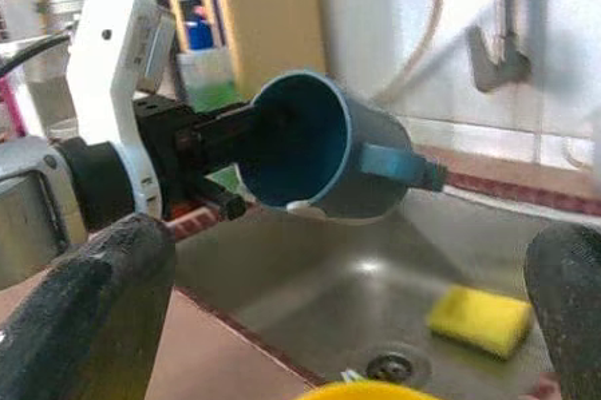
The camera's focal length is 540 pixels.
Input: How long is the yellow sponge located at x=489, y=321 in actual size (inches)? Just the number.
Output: 3.9
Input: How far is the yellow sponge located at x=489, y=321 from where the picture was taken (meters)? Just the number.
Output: 0.576
